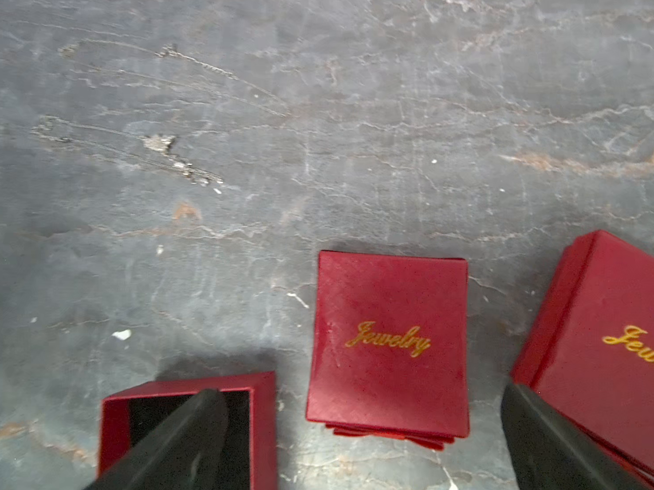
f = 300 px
Q1. On the image's horizontal axis, does the shut box @ (x=652, y=358) fall left or right of the lid @ (x=388, y=343)?
a: left b: right
A1. b: right

Q2. Quick check: if the gripper pushes 0.072 m straight ahead, do the fingertips go beyond the shut box @ (x=652, y=358)?
a: No b: Yes
A2. b: Yes

